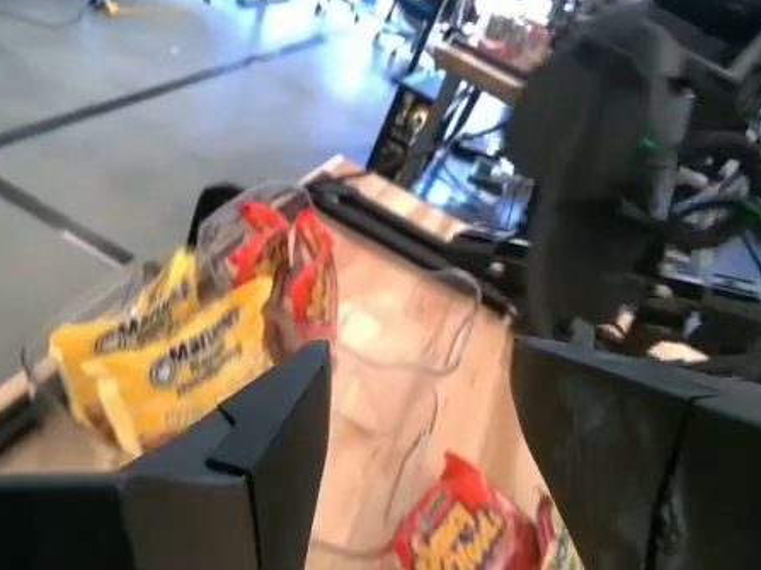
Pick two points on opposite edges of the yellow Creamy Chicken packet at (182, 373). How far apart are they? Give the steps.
Physical span ≈ 13.3 cm
Edge pixels: (105, 412), (264, 333)
Apparent span = √((264 - 105)² + (412 - 333)²) = 178 px
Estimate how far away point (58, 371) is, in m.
0.383
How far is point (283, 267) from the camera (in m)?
0.516
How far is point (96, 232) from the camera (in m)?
1.732
